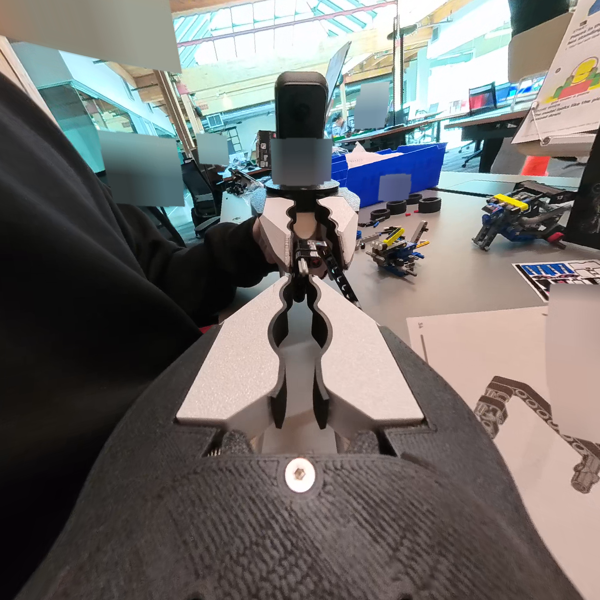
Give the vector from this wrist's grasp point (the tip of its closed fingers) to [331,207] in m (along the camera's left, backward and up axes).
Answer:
(-0.026, -0.051, 0.060)

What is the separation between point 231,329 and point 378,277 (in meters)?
0.299

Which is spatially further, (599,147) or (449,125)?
(449,125)

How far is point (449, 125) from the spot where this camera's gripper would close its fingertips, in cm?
253.5

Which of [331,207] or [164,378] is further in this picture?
[331,207]

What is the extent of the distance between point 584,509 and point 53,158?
393mm

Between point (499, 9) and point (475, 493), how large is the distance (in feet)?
23.480

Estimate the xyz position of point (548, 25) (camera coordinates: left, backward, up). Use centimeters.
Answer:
(-128.1, -129.7, 141.3)

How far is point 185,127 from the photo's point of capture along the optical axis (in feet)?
14.763

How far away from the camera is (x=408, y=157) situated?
0.629 metres

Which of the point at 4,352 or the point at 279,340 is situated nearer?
the point at 279,340

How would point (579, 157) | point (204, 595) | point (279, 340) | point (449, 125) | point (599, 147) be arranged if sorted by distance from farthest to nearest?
point (449, 125) > point (579, 157) > point (599, 147) > point (279, 340) > point (204, 595)

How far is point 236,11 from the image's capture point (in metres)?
4.367

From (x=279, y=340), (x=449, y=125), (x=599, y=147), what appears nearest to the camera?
(x=279, y=340)

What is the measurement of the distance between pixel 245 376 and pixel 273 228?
124mm

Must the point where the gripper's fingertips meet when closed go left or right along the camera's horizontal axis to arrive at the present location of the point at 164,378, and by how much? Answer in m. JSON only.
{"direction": "left", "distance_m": 0.040}

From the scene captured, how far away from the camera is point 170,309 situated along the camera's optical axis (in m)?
0.254

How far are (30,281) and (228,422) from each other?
6.92 inches

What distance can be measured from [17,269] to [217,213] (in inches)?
132.06

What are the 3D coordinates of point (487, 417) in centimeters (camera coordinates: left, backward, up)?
(-9.5, -12.8, -6.0)

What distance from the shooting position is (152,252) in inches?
13.40

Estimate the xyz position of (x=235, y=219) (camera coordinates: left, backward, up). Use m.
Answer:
(0.230, -0.898, 0.287)

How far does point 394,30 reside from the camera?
2810mm

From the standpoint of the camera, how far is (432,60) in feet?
15.865

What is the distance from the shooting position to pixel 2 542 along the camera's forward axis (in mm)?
120

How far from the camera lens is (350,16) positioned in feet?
15.547

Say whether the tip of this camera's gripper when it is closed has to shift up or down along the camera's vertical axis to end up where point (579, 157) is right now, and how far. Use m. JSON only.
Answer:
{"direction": "up", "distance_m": 0.191}
